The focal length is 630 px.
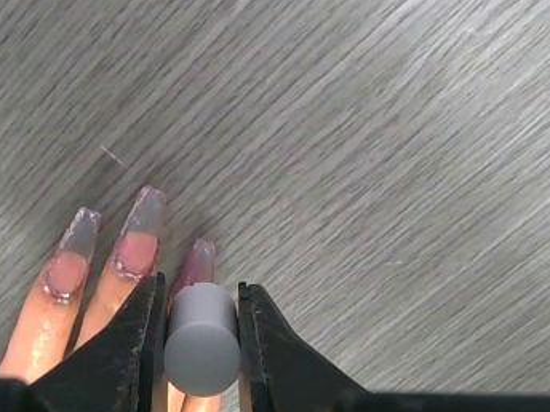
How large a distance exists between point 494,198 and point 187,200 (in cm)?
8.4

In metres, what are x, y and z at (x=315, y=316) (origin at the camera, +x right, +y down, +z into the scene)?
(0.012, 0.033, 0.189)

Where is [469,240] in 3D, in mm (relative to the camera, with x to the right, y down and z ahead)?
(55, 10, 182)

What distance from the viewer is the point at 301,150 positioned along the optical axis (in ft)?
0.551

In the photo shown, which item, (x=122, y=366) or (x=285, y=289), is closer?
(x=122, y=366)

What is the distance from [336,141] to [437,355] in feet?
0.257

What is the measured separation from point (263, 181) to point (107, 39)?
0.054 meters

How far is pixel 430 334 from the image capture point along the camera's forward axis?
7.67 inches

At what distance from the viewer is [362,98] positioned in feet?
0.536

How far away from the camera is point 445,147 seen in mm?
171

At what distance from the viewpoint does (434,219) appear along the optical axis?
17.9 centimetres

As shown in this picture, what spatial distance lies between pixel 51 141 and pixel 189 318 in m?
0.069

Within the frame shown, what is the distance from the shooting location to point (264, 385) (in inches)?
3.32

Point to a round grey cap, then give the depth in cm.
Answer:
(203, 340), 12.2 cm

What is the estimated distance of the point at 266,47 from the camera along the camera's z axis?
157 mm

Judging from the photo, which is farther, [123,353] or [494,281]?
[494,281]

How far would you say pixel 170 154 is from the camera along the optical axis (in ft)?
0.543

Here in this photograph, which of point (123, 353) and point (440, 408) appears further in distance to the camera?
point (123, 353)
